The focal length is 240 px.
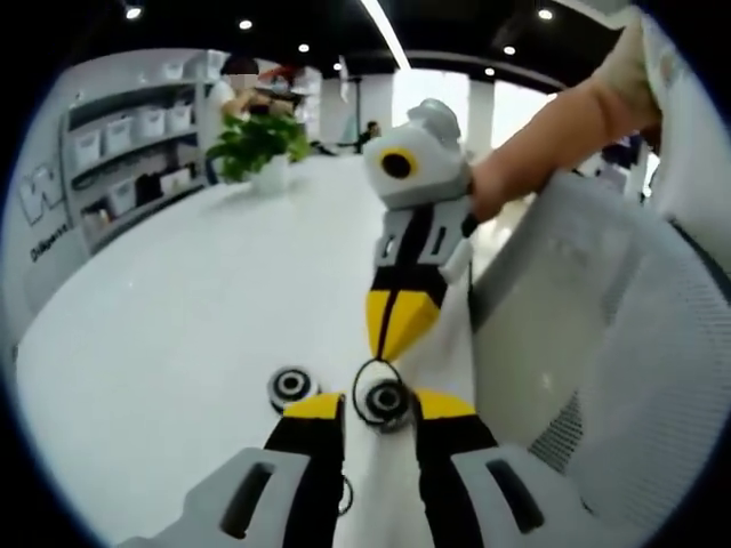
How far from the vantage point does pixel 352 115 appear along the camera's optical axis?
1.74 m

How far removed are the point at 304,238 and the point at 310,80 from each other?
15.073ft

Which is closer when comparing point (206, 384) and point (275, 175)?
point (206, 384)

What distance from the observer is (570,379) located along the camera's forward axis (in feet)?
0.46

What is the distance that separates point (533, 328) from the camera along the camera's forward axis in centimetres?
20.3

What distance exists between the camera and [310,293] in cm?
29.4

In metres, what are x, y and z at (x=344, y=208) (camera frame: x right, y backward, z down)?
(-0.069, -0.567, -0.173)

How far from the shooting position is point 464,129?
387.7 centimetres

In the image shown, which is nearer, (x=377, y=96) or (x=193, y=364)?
(x=193, y=364)

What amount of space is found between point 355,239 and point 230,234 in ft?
0.94

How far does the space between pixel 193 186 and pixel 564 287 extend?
8.799 feet

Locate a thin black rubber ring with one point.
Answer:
[358, 385]

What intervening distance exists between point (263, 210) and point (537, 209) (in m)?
0.61

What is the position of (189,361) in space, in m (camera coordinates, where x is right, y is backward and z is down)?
(-0.198, -0.195, 0.088)

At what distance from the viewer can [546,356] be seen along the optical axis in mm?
175

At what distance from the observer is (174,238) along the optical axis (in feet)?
1.57

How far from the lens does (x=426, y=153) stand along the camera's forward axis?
149 millimetres

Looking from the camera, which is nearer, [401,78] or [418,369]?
[418,369]
